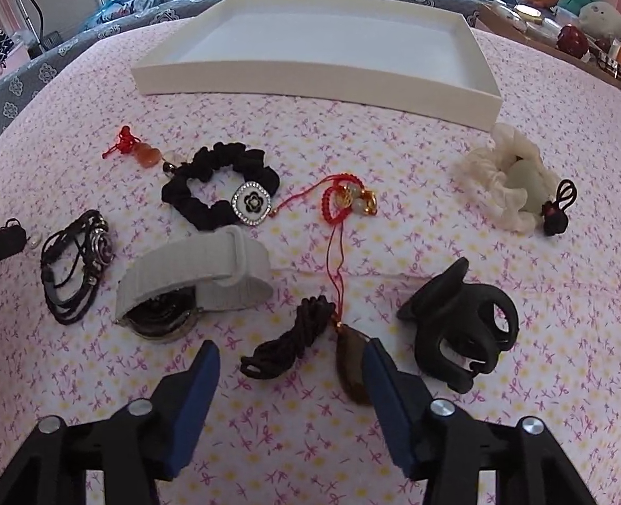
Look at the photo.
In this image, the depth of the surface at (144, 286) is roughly 12.5 cm.
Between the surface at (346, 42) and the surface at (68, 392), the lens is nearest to the surface at (68, 392).
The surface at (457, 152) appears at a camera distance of 21.0 cm.
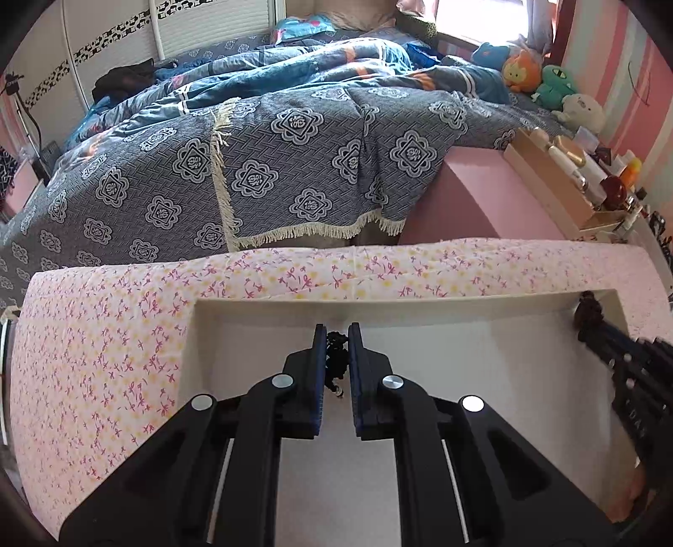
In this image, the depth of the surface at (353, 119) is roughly 36.6 cm.
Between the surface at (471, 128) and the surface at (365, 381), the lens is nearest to the surface at (365, 381).
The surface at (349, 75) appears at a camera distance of 73.6 cm.
